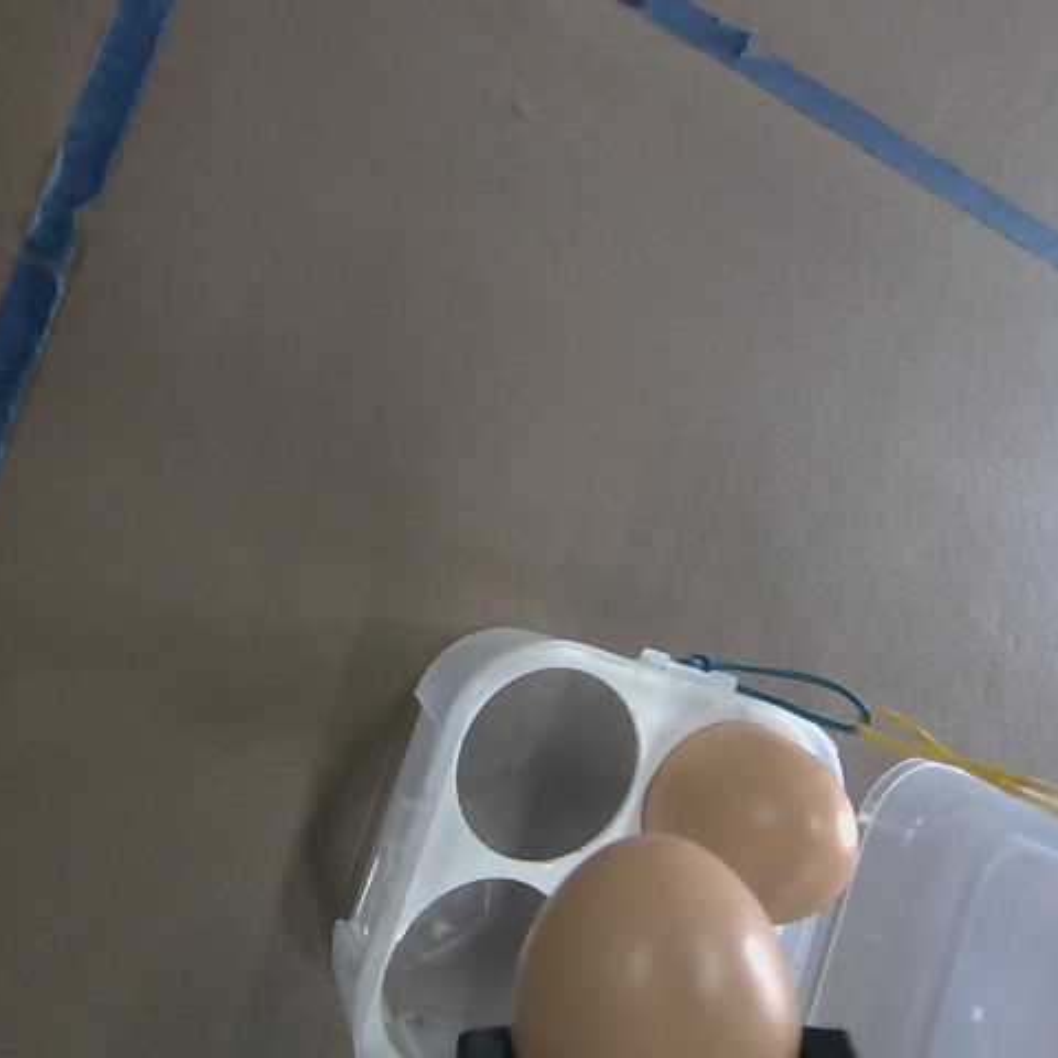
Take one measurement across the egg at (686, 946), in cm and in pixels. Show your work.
Physical size ≈ 4.1 cm
Edge pixels: (525, 946), (779, 946)
Apparent size = 779 - 525 = 254 px
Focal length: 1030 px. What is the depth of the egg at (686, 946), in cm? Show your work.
Depth = focal length · physical size / apparent size = 1030 · 4.1 / 254 = 16.6 cm
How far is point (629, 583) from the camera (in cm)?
25.9
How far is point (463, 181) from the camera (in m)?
0.236
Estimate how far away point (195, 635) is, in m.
0.217
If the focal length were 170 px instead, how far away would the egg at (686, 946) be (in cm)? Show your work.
Depth = focal length · physical size / apparent size = 170 · 4.1 / 254 = 2.7 cm
